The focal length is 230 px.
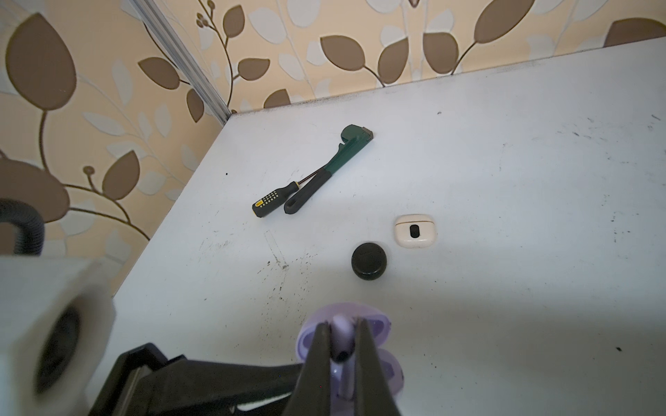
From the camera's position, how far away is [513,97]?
43.9cm

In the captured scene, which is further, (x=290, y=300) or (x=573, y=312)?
(x=290, y=300)

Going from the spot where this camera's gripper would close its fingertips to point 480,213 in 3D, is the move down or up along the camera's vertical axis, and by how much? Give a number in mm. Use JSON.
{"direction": "up", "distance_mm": 35}

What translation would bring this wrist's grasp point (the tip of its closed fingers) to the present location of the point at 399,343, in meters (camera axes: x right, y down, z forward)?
(0.068, 0.103, 0.175)

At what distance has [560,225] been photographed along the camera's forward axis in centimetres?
29.2

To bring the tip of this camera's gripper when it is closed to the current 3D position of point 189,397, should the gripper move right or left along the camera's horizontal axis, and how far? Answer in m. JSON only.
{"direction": "left", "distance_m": 0.061}

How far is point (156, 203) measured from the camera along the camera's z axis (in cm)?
57.8

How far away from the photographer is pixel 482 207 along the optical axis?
334mm

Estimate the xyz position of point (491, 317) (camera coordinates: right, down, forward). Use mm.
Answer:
(166, 120, 260)

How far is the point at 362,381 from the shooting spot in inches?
2.53

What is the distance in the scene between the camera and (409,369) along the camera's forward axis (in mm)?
254

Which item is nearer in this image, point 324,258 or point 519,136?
point 324,258

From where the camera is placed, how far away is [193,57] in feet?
2.11

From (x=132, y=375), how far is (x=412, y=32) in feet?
2.07

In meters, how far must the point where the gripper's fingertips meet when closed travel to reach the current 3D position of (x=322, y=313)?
0.02

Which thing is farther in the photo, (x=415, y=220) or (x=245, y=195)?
(x=245, y=195)

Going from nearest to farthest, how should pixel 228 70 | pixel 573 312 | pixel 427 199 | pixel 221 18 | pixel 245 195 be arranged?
pixel 573 312 < pixel 427 199 < pixel 245 195 < pixel 221 18 < pixel 228 70

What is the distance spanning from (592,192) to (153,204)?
832mm

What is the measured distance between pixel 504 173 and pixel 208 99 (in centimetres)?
78.5

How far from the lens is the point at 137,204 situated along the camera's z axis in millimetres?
537

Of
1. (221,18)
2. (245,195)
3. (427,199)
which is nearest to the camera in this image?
(427,199)

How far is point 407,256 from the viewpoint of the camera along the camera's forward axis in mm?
324

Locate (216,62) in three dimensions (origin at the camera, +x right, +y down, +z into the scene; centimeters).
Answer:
(-34.3, -36.0, 64.1)

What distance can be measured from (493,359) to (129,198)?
2.335ft

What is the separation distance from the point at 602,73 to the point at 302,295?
0.62m

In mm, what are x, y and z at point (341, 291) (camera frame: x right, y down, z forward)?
(0, 116, 322)

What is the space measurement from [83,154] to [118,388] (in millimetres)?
556
